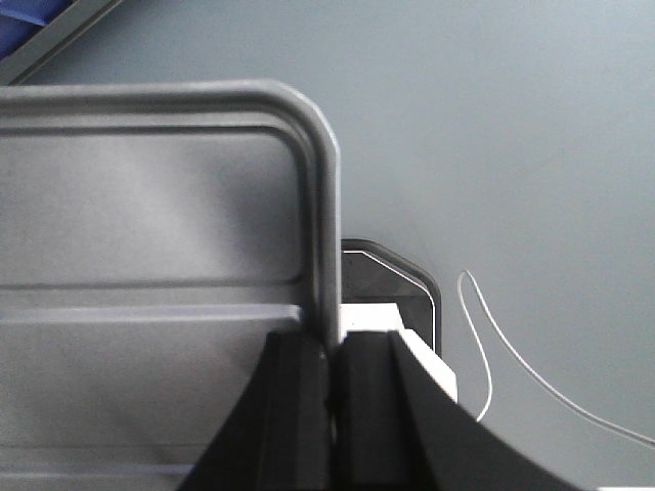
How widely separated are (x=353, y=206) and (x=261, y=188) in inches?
34.59

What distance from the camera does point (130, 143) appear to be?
113 mm

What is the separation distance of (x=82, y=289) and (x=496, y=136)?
2.905ft

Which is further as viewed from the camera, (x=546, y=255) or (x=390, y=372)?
(x=546, y=255)

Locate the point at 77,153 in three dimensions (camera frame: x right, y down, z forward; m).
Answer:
(-0.056, -0.017, 0.114)

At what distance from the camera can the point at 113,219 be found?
0.12 metres

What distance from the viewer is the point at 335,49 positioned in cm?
93.1

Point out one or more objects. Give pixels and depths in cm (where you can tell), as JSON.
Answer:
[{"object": "thin white cable", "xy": [477, 338]}, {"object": "tray", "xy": [154, 204], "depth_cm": 11.6}]

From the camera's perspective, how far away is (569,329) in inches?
35.81

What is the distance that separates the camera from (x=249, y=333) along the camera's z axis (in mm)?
124

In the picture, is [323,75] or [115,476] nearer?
[115,476]

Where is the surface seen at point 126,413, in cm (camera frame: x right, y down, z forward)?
(-5.3, 4.9, 13.4)

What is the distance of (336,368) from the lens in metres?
0.10

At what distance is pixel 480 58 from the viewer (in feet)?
2.97

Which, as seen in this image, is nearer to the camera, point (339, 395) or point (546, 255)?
point (339, 395)

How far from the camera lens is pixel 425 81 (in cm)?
91.2
